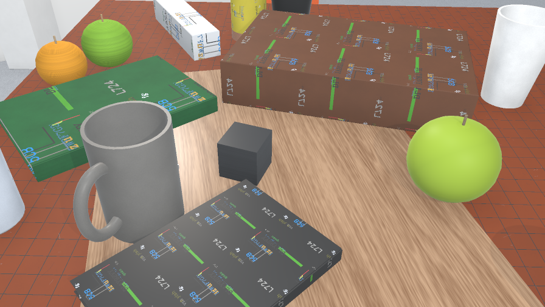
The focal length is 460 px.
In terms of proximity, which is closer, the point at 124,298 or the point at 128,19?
the point at 124,298

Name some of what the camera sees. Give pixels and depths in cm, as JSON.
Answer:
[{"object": "box", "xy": [188, 28], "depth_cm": 67.5}, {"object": "cube", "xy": [244, 153], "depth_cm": 43.6}, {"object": "book", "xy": [72, 101], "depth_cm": 54.0}, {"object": "cup", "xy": [514, 55], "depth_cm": 53.7}]

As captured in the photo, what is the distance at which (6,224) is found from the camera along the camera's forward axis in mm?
395

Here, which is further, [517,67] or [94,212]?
[517,67]

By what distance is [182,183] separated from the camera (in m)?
0.457

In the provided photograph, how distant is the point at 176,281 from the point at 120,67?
365 millimetres

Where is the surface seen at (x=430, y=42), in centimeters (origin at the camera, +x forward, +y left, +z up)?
(60.1, -20.9, 14.7)

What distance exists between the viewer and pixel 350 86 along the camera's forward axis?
523mm

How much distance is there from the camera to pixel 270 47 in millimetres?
580

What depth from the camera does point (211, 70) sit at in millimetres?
655

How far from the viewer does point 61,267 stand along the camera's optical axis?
37.2 cm

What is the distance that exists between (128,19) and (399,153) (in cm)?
55.5

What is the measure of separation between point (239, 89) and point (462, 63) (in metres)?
0.273

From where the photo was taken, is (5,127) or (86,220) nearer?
(86,220)

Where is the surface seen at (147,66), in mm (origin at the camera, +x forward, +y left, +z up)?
(616, 169, 117)

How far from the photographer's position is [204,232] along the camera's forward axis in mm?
386

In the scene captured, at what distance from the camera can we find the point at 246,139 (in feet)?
1.469

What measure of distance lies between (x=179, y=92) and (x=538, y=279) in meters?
0.420
